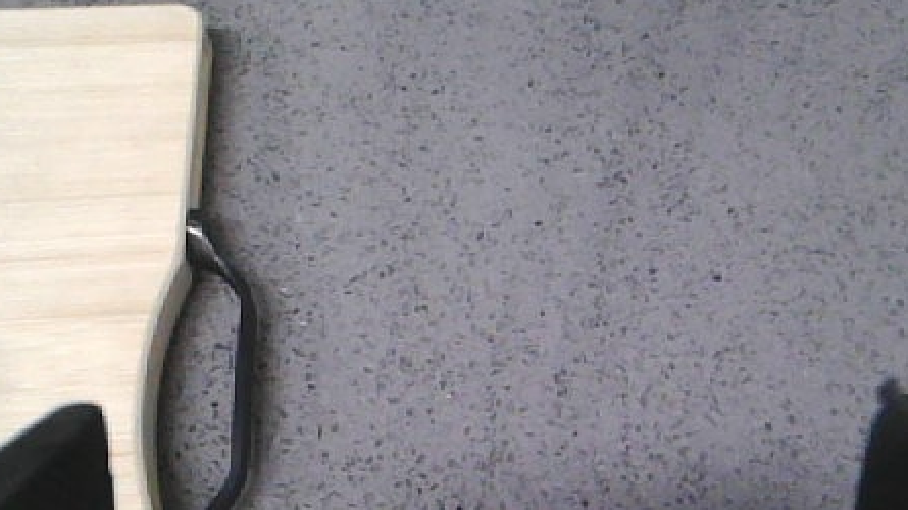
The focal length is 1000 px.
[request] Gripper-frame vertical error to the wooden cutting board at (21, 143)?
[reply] down: 23 mm
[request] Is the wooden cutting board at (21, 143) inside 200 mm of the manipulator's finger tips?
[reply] nope
